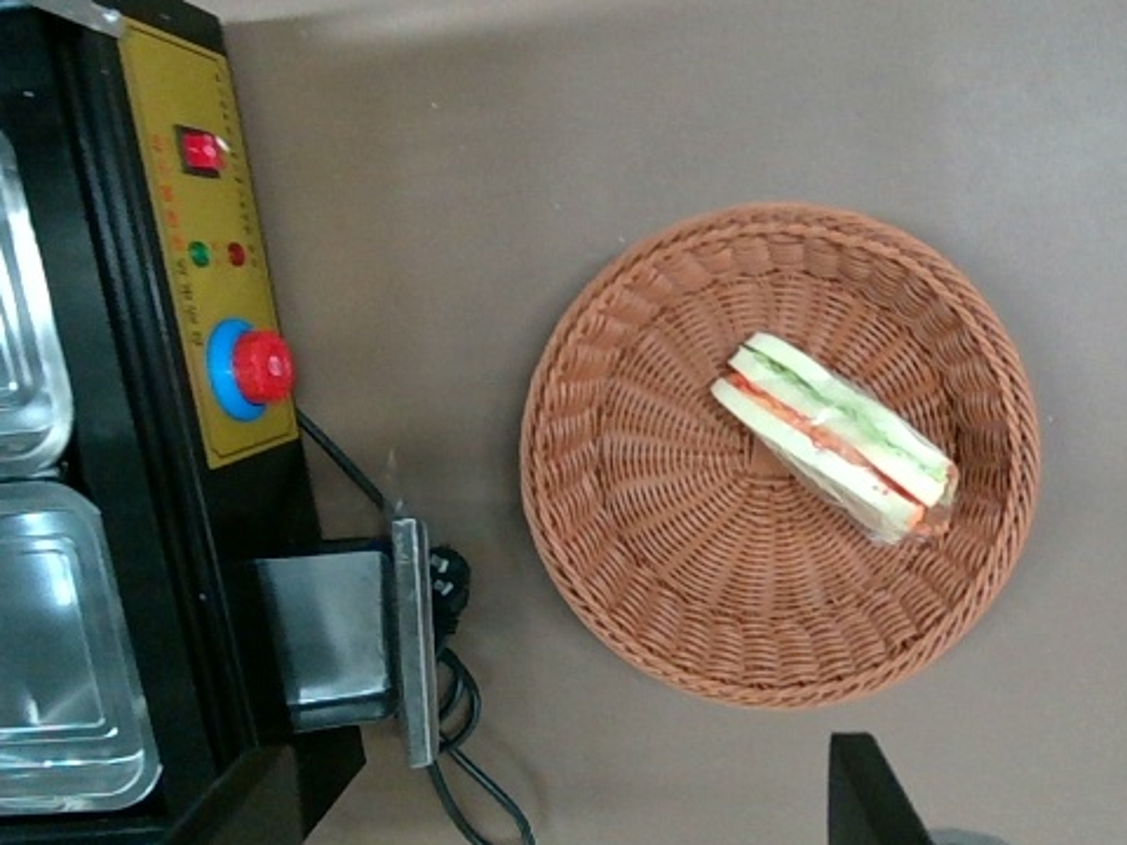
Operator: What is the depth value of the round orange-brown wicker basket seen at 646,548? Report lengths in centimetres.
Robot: It's 57 centimetres away.
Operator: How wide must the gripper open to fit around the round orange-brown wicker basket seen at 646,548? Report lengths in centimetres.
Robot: About 29 centimetres across.
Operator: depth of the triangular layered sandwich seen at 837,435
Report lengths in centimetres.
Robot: The triangular layered sandwich seen at 837,435 sits about 47 centimetres away.
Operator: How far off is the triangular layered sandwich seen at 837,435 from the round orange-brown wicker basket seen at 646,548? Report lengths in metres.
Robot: 0.16 metres
